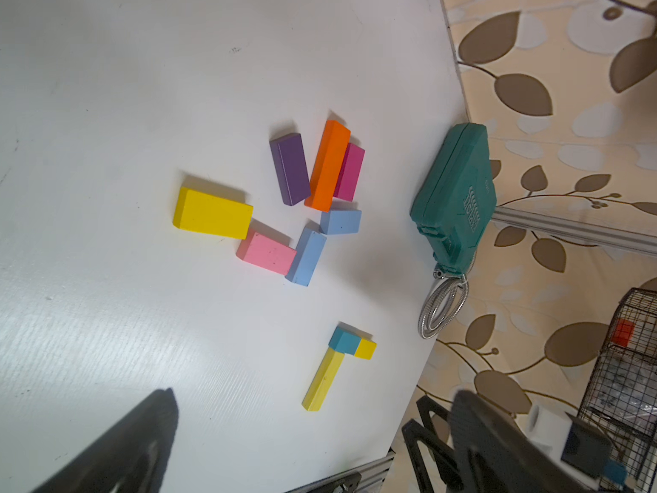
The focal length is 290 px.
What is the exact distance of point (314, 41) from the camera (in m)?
0.27

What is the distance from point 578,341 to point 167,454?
0.89m

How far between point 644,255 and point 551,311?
0.22 m

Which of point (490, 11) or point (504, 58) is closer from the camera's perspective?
point (490, 11)

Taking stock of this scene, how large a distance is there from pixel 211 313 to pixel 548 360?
799mm

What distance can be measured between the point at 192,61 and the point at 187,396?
0.28 meters

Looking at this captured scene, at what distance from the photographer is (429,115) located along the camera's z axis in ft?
1.48

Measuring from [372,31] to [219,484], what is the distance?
0.53 metres

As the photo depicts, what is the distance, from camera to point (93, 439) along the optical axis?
22.1cm

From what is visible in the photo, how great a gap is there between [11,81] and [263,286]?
0.742ft

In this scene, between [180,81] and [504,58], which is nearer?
[180,81]

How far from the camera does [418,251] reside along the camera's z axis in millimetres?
556

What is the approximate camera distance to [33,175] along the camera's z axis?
15.7 centimetres

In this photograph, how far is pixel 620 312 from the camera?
59.6 centimetres

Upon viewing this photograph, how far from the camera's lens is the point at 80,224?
178 millimetres

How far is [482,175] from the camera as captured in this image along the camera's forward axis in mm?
530

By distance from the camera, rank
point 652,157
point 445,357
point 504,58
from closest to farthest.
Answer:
point 504,58 → point 652,157 → point 445,357

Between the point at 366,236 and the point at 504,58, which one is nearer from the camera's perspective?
the point at 366,236

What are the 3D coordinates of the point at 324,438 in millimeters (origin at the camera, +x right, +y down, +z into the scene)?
(-8, 311, 496)

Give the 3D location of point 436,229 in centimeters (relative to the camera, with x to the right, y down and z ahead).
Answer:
(17.5, -2.6, 47.7)

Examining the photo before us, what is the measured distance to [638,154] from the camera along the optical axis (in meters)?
0.51

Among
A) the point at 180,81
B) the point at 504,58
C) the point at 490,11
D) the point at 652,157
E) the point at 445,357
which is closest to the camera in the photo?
the point at 180,81

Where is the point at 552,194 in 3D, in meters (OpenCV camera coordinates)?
(0.528, -0.115, 0.701)
